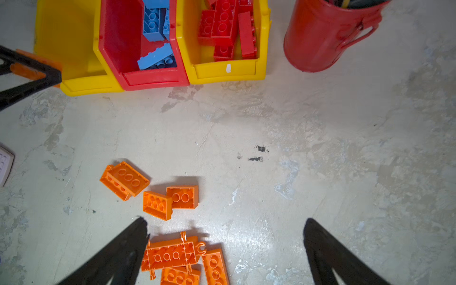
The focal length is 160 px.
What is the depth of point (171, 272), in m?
0.263
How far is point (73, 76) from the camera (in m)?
0.302
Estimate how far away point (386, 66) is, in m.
0.243
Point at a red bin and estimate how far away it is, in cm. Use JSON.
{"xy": [325, 28], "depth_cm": 17.7}
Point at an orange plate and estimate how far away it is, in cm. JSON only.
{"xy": [184, 194], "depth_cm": 26.0}
